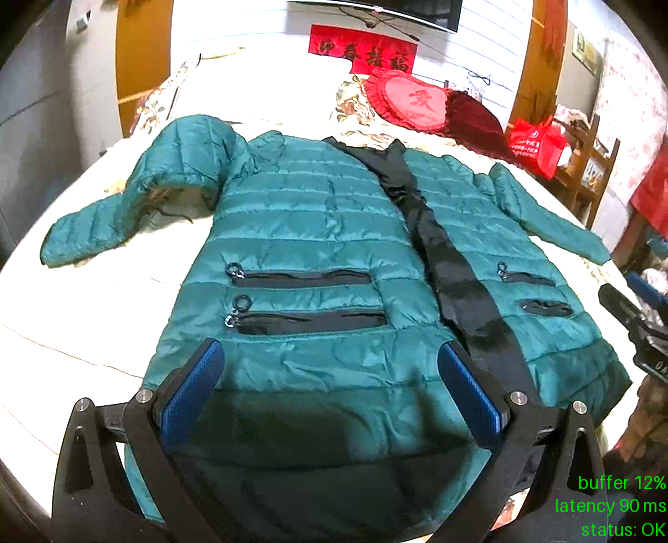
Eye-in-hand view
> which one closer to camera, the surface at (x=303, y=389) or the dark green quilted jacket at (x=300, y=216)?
The surface at (x=303, y=389)
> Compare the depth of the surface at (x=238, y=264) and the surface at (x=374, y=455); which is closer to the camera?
The surface at (x=374, y=455)
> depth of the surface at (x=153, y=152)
Approx. 20.7 cm
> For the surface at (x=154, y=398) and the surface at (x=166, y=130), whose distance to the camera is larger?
The surface at (x=166, y=130)
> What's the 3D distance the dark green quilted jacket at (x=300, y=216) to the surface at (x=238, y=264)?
Approx. 8.4 cm
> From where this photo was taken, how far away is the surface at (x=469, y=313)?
Approx. 17.9 cm
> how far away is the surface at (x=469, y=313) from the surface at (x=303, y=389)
Approx. 13.7 cm
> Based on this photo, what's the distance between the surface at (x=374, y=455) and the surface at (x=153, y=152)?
Approx. 32.6 cm
